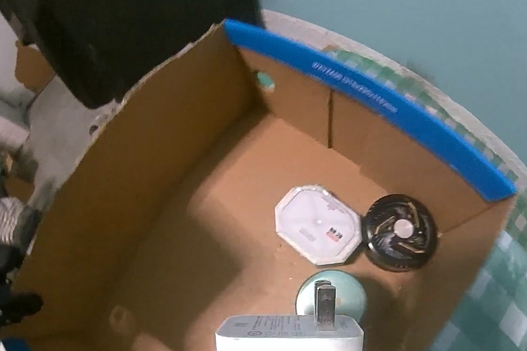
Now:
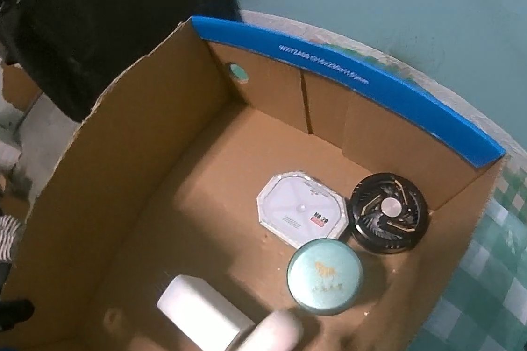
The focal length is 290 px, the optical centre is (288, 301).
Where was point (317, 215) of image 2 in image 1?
[332, 230]
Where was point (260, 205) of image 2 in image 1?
[278, 215]
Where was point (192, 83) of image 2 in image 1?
[218, 87]
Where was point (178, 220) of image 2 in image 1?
[194, 222]
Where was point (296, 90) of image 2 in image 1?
[322, 106]
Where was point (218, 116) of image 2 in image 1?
[239, 122]
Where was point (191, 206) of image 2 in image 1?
[209, 210]
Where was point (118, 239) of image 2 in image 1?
[132, 236]
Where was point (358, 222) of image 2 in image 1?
[371, 240]
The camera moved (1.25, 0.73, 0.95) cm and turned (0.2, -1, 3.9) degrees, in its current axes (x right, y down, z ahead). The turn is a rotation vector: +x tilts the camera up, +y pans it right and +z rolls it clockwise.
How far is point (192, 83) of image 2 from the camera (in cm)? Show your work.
Match in image 1: (218, 87)
Lens distortion: too large to triangulate
Depth by eye ≈ 17.8 cm
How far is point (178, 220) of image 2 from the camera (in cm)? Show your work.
Match in image 1: (194, 222)
Lens distortion: too large to triangulate
Depth by eye ≈ 23.5 cm
